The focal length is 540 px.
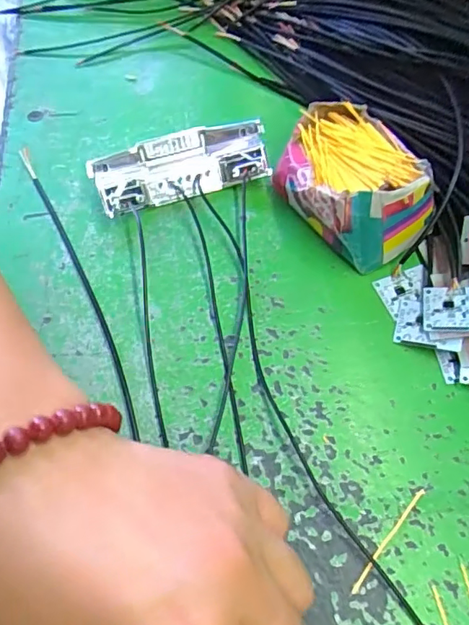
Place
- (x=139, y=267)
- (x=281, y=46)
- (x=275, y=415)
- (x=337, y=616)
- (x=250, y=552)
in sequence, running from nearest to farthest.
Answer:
1. (x=250, y=552)
2. (x=337, y=616)
3. (x=275, y=415)
4. (x=139, y=267)
5. (x=281, y=46)

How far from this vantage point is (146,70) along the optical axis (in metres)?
0.359

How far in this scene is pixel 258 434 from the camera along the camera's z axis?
9.75 inches

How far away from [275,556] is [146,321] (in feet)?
0.445

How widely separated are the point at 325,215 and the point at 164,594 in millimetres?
190

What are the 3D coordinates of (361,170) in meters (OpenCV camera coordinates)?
(0.068, -0.076, 0.285)

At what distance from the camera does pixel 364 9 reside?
0.337 m

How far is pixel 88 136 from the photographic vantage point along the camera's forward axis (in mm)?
333

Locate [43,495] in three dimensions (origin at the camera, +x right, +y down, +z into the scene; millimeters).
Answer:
(-55, 53, 156)

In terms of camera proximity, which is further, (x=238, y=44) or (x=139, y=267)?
(x=238, y=44)

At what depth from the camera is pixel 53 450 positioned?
0.547ft

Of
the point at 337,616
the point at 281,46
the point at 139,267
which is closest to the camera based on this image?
the point at 337,616

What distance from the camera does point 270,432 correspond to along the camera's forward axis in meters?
0.248

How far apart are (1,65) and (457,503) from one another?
0.388 metres

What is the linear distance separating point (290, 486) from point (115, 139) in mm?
229

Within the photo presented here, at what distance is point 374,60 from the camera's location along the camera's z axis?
319 mm

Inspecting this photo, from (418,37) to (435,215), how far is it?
119 millimetres

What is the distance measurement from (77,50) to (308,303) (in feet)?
0.788

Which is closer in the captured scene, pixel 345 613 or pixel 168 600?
pixel 168 600

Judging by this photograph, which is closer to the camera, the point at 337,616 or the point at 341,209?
the point at 337,616

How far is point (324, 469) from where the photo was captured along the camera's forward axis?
0.241m

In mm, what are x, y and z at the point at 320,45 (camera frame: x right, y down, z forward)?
(55, -172, 342)

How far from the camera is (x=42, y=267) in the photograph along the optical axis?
0.942 ft
